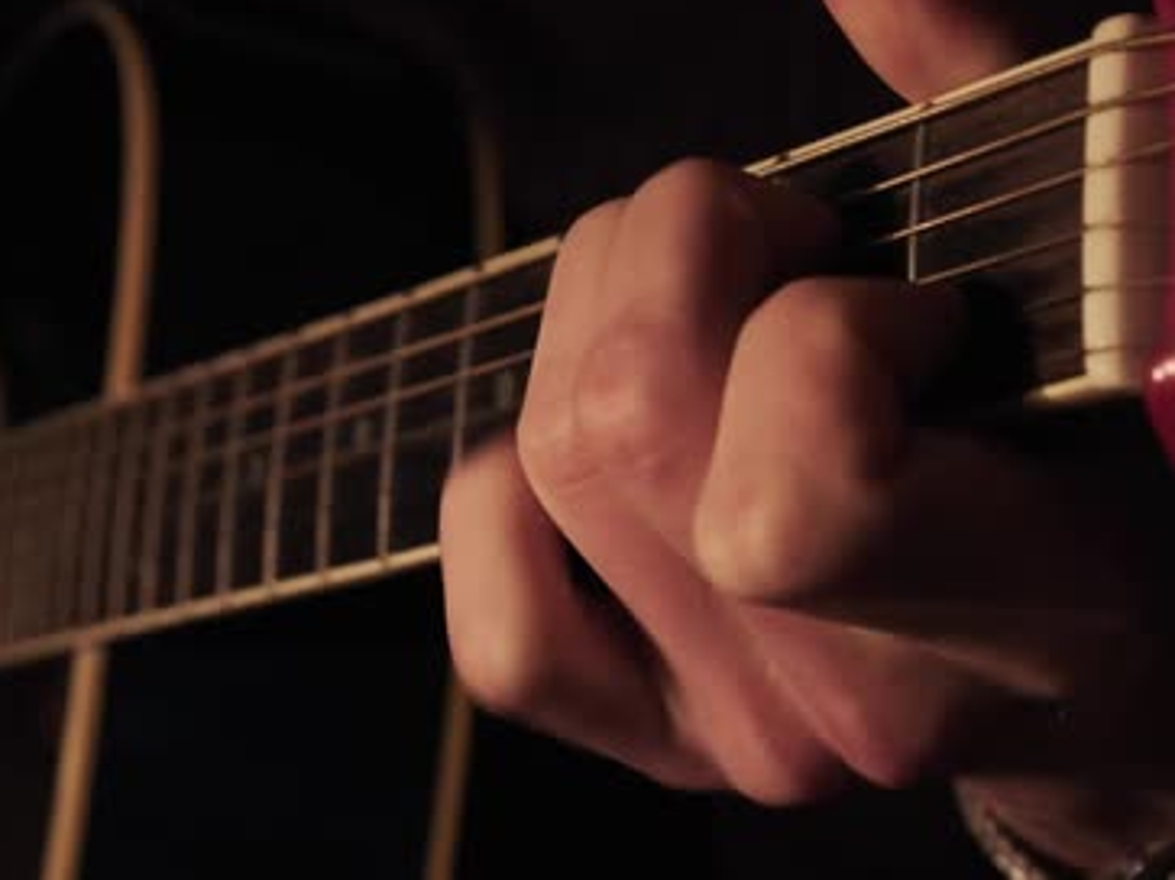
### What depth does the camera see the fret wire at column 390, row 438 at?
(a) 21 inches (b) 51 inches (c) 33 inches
a

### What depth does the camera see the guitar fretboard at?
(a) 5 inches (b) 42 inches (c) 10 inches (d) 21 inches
d

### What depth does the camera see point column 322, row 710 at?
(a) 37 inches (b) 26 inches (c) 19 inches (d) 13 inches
b

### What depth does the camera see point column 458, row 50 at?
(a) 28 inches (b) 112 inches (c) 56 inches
a

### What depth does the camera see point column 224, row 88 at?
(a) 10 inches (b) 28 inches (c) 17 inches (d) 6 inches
b

